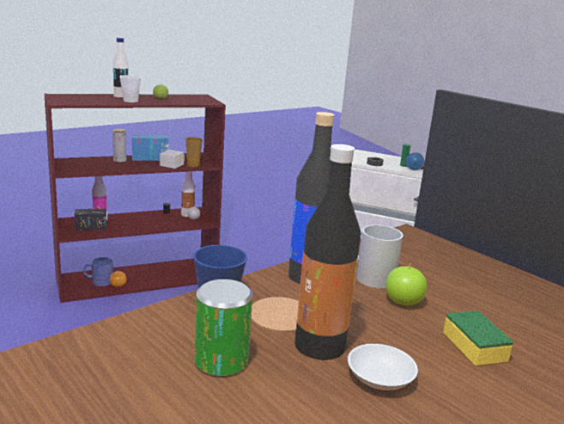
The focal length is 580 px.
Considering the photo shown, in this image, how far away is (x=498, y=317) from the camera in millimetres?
975

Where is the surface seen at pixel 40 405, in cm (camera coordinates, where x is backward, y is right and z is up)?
(-69.2, -28.8, -23.1)

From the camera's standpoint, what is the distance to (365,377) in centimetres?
75.2

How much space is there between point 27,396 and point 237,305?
275 millimetres

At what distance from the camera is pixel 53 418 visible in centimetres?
67.4

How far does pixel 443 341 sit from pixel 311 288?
0.251 metres

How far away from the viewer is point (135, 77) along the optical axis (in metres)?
2.291

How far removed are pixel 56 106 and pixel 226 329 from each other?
1.643 meters

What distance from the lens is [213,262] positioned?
981 millimetres

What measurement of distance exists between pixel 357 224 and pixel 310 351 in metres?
0.196

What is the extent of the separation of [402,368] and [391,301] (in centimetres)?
20.8

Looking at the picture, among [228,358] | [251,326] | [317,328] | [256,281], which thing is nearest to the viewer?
[228,358]

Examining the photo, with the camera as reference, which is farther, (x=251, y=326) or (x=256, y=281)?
(x=256, y=281)

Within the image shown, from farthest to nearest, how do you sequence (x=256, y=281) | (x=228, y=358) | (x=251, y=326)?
(x=256, y=281) → (x=251, y=326) → (x=228, y=358)

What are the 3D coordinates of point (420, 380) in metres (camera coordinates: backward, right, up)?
(-0.796, 0.190, -0.231)

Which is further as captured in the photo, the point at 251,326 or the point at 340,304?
the point at 251,326

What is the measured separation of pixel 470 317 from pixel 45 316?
6.080ft

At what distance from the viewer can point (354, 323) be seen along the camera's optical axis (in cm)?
92.1

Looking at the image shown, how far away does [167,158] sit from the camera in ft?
7.829

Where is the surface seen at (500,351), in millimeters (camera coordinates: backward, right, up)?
(-840, 317, -202)

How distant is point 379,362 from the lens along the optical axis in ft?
2.684

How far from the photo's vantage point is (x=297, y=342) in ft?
2.754
